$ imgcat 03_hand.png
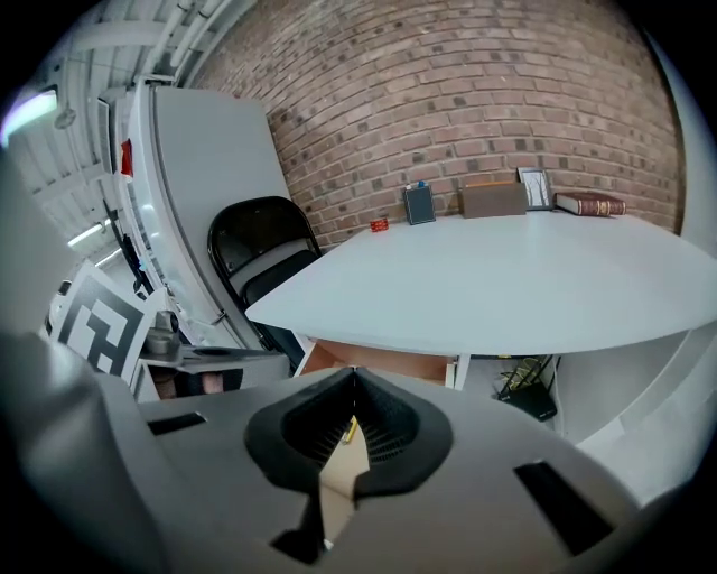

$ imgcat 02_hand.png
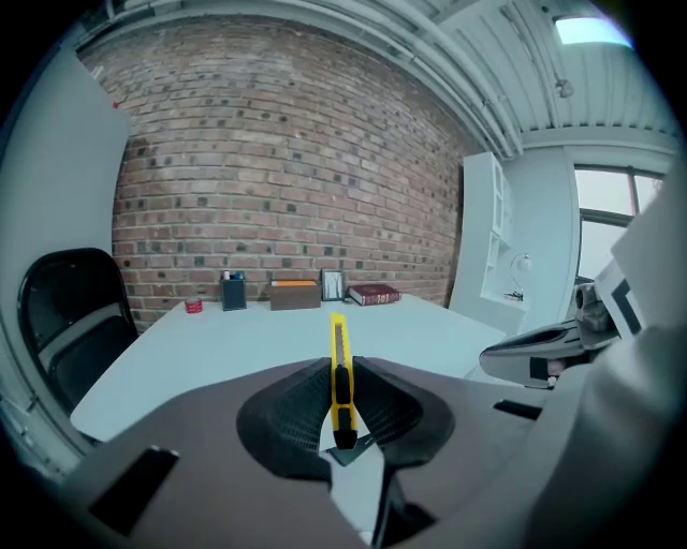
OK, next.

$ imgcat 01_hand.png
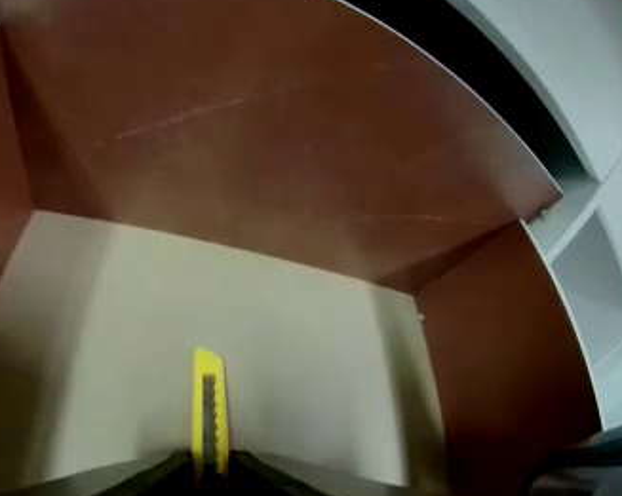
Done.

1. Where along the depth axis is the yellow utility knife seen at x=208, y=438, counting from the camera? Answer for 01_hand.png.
Roughly 0.097 m.
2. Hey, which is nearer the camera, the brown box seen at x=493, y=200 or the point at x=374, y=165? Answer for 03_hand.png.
the brown box seen at x=493, y=200
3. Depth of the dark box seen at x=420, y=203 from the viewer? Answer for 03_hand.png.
Its depth is about 0.502 m.
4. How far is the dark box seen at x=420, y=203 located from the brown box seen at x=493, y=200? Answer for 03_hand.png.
Best guess: 0.226 m.
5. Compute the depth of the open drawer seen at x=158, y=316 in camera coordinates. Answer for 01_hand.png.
I'd say 0.114 m.
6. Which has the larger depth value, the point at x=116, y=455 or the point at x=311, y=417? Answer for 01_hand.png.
The more distant is the point at x=311, y=417.
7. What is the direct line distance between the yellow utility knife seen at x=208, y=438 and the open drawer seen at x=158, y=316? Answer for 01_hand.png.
0.059 m or so.
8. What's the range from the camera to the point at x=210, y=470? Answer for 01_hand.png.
It's about 0.085 m away.
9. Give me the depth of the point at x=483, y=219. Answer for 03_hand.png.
Somewhere near 0.414 m.
